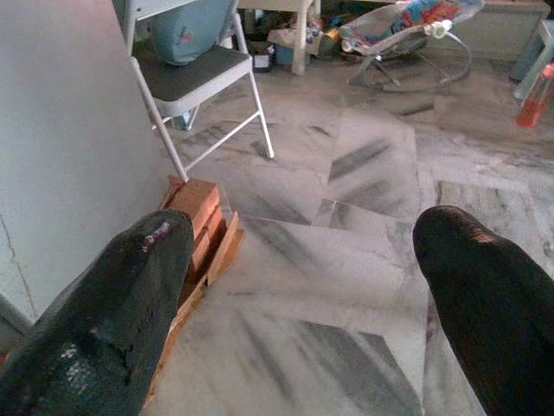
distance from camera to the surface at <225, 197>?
Estimated at 120.3 cm.
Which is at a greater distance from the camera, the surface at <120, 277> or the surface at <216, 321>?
It would be the surface at <216, 321>.
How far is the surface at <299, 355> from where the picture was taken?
The camera is 82.6 cm from the surface at <299, 355>.
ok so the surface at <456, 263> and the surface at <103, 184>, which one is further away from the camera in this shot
The surface at <103, 184> is farther.
